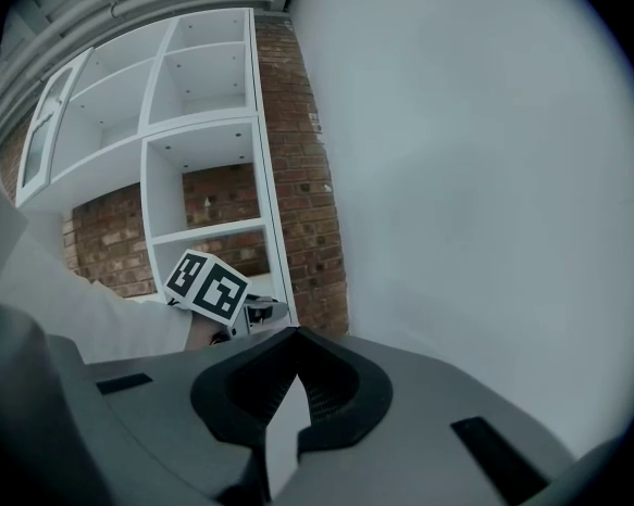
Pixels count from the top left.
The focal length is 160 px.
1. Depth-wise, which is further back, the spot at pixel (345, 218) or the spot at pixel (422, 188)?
The spot at pixel (345, 218)
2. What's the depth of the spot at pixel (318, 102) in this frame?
58.1 cm
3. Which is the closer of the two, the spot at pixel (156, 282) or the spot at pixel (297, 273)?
The spot at pixel (156, 282)
